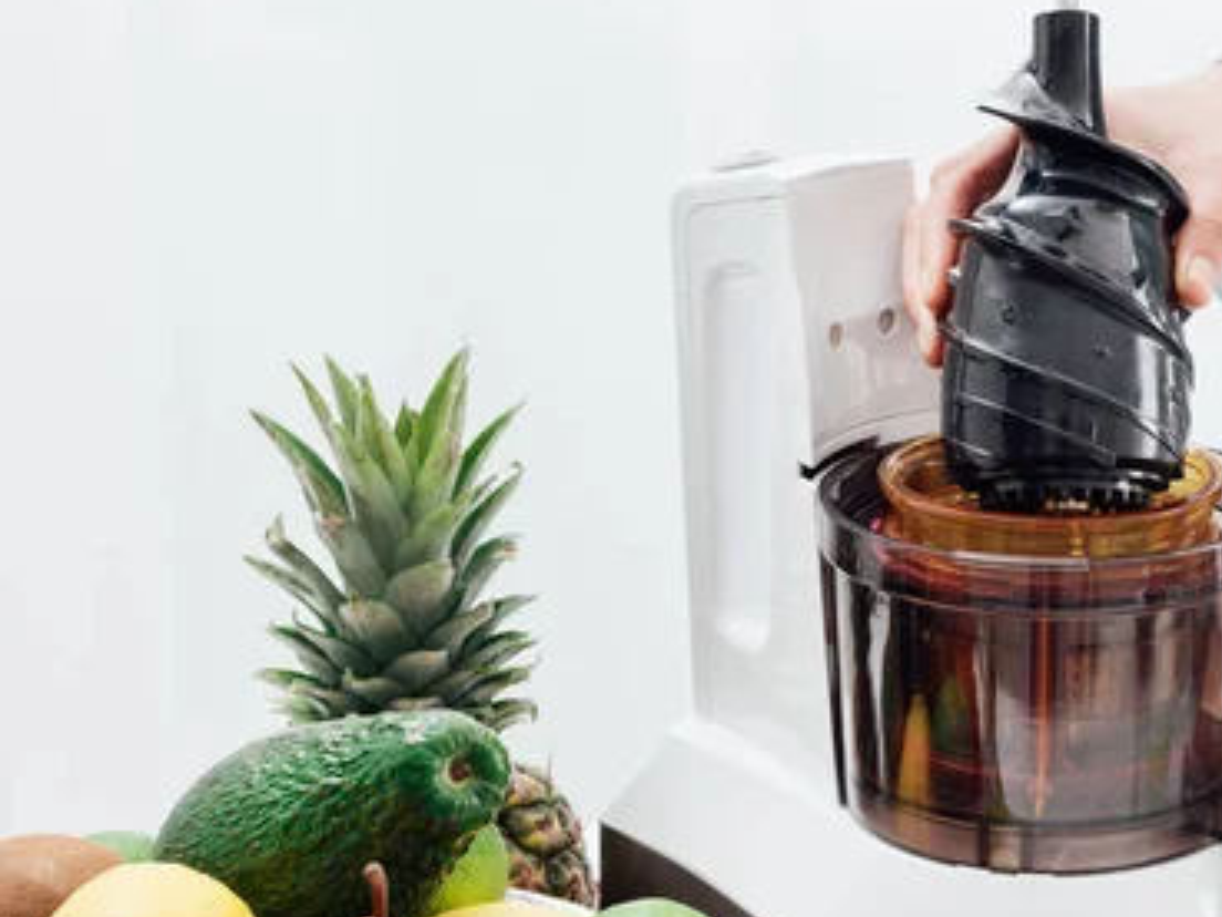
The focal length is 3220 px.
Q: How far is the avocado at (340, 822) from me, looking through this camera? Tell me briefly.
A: 101.7 centimeters or so.
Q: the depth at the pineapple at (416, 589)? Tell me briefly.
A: Estimated at 128.3 centimeters.
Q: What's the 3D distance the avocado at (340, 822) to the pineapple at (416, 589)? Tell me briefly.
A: Straight line: 27.8 centimeters.
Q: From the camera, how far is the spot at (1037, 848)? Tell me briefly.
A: The depth is 111.2 centimeters.
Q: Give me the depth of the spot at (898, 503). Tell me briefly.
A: The depth is 112.1 centimeters.
